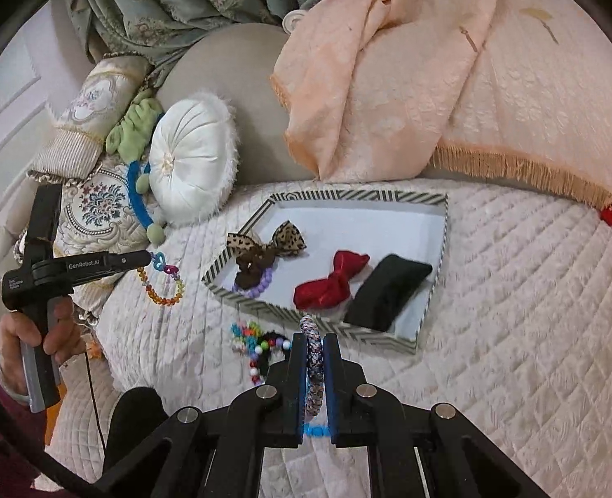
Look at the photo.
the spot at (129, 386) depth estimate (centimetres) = 37.1
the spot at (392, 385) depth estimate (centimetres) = 20.4
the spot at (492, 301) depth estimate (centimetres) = 22.1
